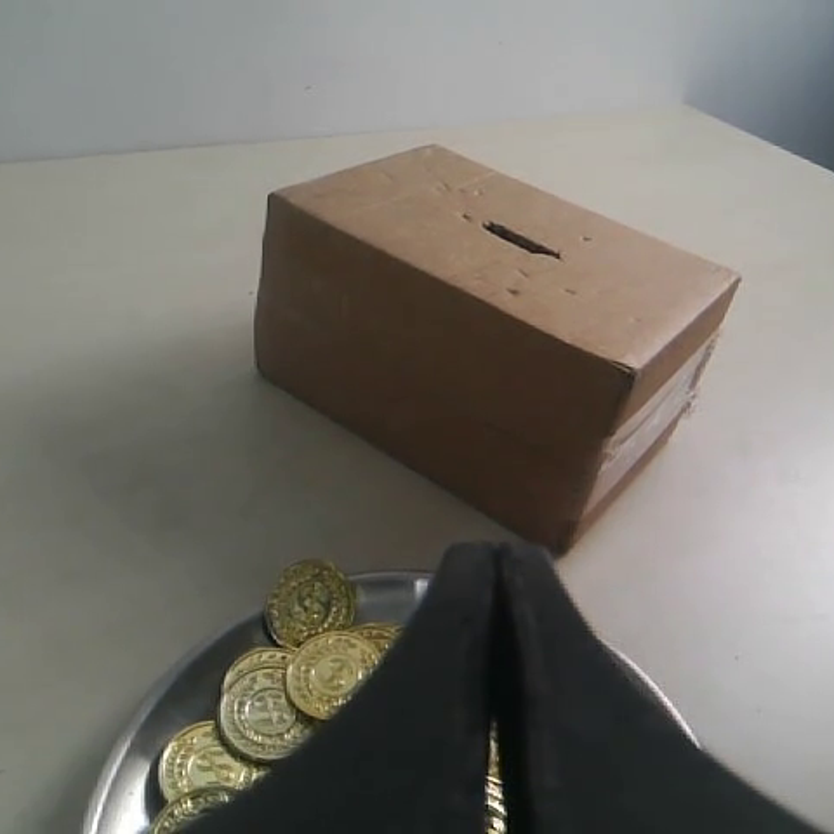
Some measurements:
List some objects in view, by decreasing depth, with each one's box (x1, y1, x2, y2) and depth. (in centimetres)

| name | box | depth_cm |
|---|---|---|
| brown cardboard box | [255, 146, 737, 551] | 34.7 |
| gold coin | [266, 561, 356, 648] | 32.3 |
| gold coin | [285, 631, 381, 719] | 30.5 |
| gold coin | [222, 648, 292, 690] | 30.4 |
| gold coin | [217, 665, 314, 763] | 28.8 |
| gold coin | [158, 721, 266, 801] | 27.4 |
| round metal tray | [82, 572, 695, 834] | 25.9 |

